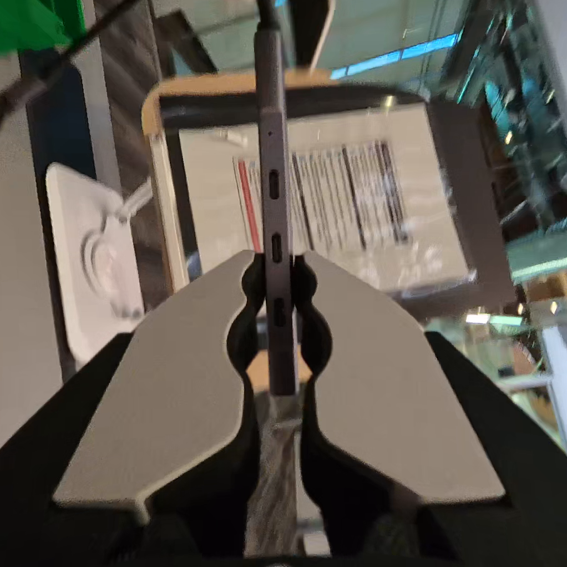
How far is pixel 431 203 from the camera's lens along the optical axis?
49.9cm

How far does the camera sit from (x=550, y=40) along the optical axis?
260.3 cm

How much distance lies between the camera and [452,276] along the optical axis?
486mm

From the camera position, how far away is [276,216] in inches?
4.93

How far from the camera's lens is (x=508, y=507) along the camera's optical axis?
0.063 meters

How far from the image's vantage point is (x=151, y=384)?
8.3 cm

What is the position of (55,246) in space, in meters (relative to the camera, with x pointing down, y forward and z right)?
(-0.039, 0.474, -0.241)

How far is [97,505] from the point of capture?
0.208 feet

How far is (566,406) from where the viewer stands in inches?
142.60

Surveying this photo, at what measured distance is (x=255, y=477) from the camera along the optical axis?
7.8cm
